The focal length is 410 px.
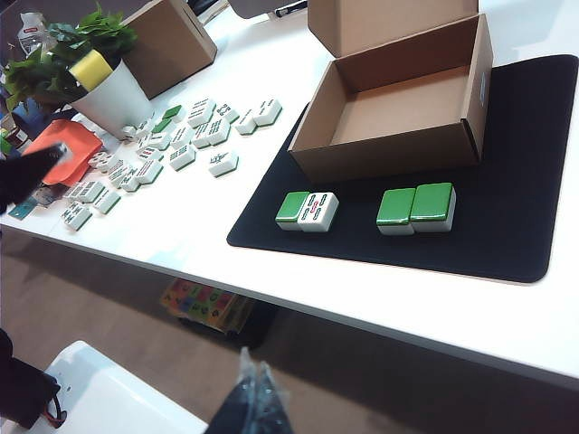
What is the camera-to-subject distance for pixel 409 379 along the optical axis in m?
1.068

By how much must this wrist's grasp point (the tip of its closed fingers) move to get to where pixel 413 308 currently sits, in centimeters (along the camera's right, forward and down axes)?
(11.0, 25.4, 4.2)

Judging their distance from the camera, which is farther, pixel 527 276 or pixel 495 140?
pixel 495 140

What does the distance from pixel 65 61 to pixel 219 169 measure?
0.515 metres

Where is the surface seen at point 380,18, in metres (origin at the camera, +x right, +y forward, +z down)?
(0.111, 0.538, -0.257)

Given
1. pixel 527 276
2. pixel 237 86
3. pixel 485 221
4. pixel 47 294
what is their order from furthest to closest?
pixel 47 294, pixel 237 86, pixel 485 221, pixel 527 276

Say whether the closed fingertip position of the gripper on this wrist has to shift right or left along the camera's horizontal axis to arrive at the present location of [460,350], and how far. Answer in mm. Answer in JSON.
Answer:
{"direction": "right", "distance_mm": 135}

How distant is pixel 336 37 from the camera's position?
563mm

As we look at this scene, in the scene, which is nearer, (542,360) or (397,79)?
(542,360)

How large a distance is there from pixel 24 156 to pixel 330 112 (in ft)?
1.215

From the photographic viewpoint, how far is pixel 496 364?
0.303 meters

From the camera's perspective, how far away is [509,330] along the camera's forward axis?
30.2cm

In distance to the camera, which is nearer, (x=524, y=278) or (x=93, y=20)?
(x=524, y=278)

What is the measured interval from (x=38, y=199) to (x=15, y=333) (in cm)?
167.0

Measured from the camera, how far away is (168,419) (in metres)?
0.420

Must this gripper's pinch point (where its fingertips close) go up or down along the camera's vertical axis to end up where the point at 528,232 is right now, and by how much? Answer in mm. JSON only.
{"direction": "up", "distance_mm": 23}

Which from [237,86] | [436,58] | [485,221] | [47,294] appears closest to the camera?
[485,221]

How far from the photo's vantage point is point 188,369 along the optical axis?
1.436 meters

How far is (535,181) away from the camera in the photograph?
0.366 meters

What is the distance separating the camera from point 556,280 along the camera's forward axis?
307 mm

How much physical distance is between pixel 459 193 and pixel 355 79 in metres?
0.261

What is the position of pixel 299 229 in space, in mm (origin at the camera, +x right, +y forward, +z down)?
(6, 469, 15)

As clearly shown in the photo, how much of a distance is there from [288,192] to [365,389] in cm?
78.1

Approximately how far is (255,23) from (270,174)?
66.6 cm

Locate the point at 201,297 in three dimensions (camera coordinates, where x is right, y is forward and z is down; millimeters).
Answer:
(-326, 1439, 284)

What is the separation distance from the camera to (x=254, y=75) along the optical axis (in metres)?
0.855

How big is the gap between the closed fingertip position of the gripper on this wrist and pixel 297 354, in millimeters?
1250
